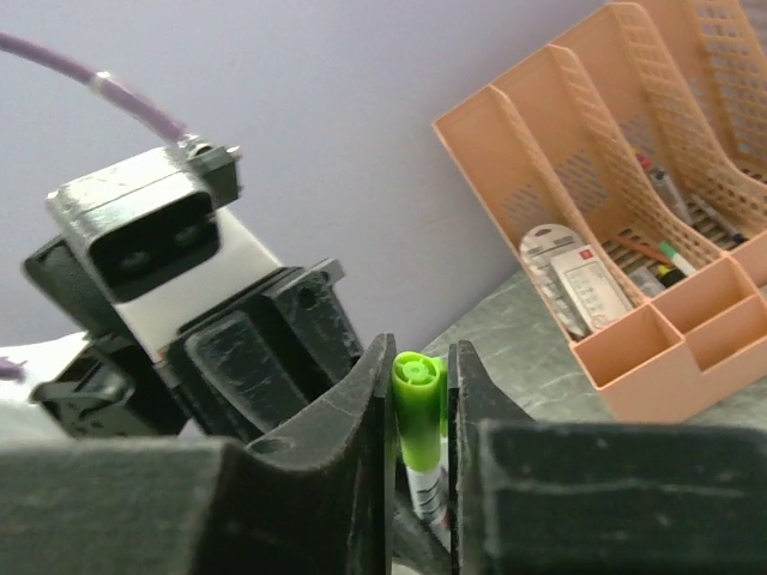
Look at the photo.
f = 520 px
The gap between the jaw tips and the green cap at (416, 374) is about 29mm.
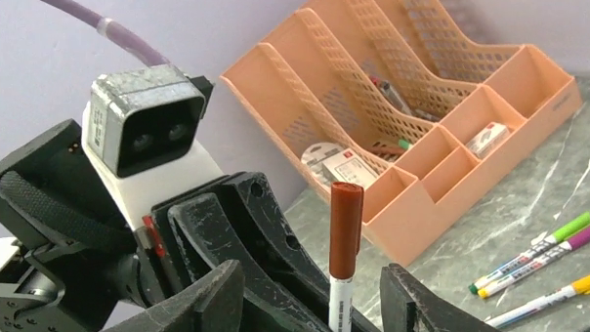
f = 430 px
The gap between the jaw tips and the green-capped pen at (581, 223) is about 375mm.
